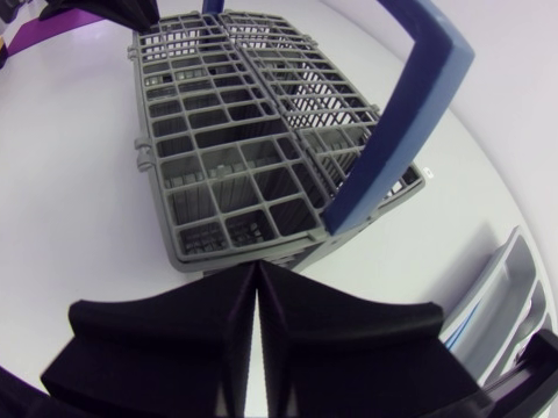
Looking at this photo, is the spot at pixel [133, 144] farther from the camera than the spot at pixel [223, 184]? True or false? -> True.
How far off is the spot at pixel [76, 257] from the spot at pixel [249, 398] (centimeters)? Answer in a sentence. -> My estimate is 18.6 cm.
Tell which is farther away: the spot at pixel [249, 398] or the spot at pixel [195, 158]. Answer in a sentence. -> I'd go with the spot at pixel [249, 398].
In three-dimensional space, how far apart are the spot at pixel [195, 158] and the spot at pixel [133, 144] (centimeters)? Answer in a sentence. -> That's roughly 17.9 cm.
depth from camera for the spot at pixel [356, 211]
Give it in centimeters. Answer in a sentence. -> Its depth is about 11.3 cm.
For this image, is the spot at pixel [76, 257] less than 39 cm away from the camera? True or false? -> True.
